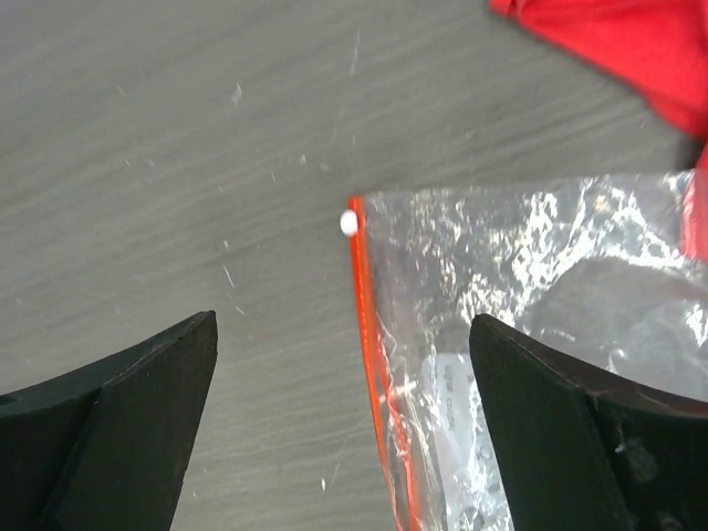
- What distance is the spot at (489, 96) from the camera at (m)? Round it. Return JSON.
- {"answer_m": 0.28}
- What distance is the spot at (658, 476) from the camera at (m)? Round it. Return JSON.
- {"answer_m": 0.06}
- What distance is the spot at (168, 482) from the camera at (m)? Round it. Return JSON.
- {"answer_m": 0.11}
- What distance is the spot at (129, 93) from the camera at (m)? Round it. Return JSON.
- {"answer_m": 0.34}
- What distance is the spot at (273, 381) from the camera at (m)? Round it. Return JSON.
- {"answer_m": 0.33}
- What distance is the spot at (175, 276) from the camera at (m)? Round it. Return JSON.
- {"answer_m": 0.34}
